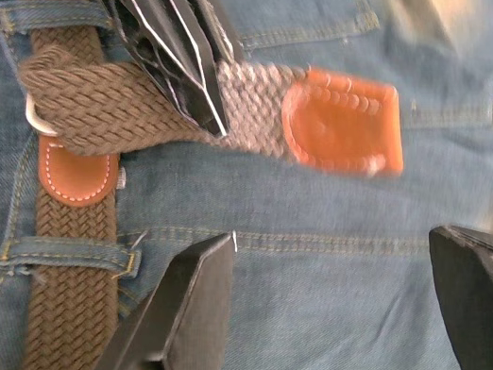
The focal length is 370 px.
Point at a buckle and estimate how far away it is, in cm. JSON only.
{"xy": [175, 35], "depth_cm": 12.3}
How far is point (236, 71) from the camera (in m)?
0.14
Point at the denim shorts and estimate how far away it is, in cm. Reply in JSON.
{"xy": [341, 361], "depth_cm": 19.7}
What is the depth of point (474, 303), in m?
0.08
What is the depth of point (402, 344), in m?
0.21
